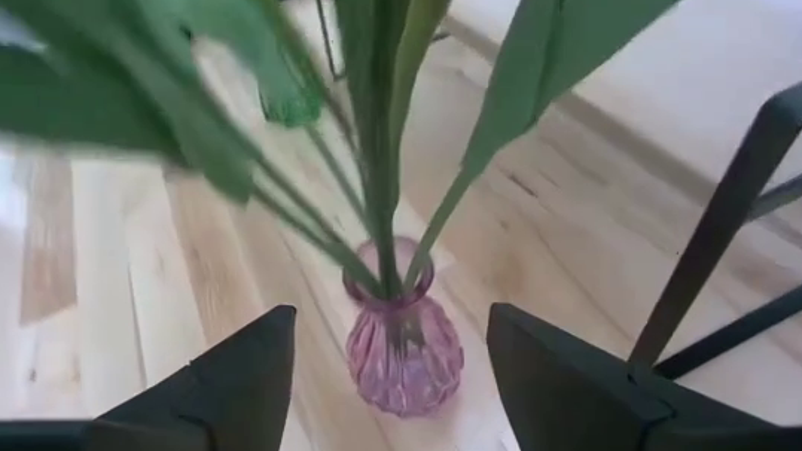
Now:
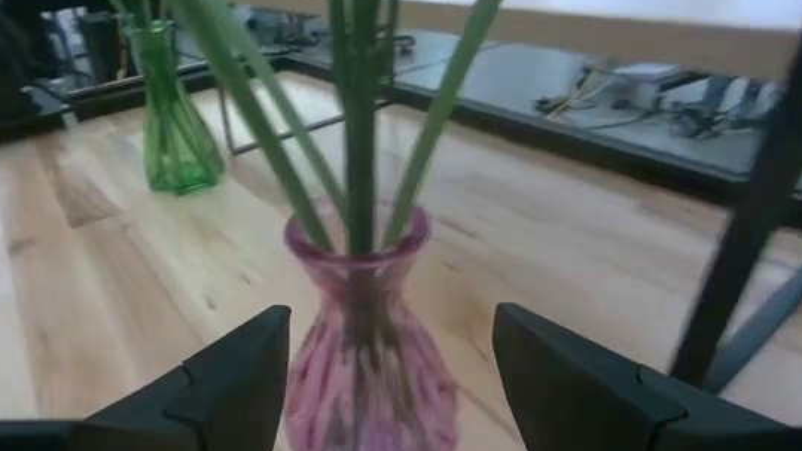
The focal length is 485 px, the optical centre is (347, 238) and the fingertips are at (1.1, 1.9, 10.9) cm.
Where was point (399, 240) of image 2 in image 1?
[414, 286]
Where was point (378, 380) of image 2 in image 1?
[402, 357]
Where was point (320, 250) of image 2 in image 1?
[362, 295]
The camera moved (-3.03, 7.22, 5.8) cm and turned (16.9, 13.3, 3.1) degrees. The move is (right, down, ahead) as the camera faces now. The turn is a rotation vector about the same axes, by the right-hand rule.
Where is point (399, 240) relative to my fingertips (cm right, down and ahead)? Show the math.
Match in image 1: (414, 286)
Lens distortion: small
With the camera's turn undone = (414, 286) rotated by (-16.9, -13.3, -3.1) degrees = (308, 438)
Parallax in y = 438 - 240 = 198 px
Pixels from centre = 438 - 238 = 200 px
Depth = (focal length · move down - pixels from centre · move ahead) / parallax = (485 · 7.22 - 200 · 5.8) / 198 = (3501.7 - 1160) / 198 = 2341.7 / 198 = 11.8 cm
Right of the camera = (x - centre x) · depth / focal length = (399 - 347) · 11.8 / 485 = 1.3 cm
Down from the camera = (y - centre y) · depth / focal length = (240 - 238) · 11.8 / 485 = 0.0 cm
Offset = (right, down, depth) - fingertips = (1.3, 0.0, 11.8) - (1.1, 1.9, 10.9) = (0.2, -1.9, 0.9) cm
Would closing now pinch that exact spot? maybe
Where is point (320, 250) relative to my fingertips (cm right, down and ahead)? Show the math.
Match in image 1: (362, 295)
Lens distortion: small
With the camera's turn undone = (362, 295) rotated by (-16.9, -13.3, -3.1) degrees = (251, 456)
Parallax in y = 456 - 250 = 206 px
Pixels from centre = 456 - 238 = 218 px
Depth = (focal length · move down - pixels from centre · move ahead) / parallax = (485 · 7.22 - 218 · 5.8) / 206 = (3501.7 - 1264.4) / 206 = 2237.3 / 206 = 10.9 cm
Right of the camera = (x - centre x) · depth / focal length = (320 - 347) · 10.9 / 485 = -0.6 cm
Down from the camera = (y - centre y) · depth / focal length = (250 - 238) · 10.9 / 485 = 0.3 cm
Offset = (right, down, depth) - fingertips = (-0.6, 0.3, 10.9) - (1.1, 1.9, 10.9) = (-1.7, -1.6, 0.0) cm
Would closing now pinch that exact spot? maybe
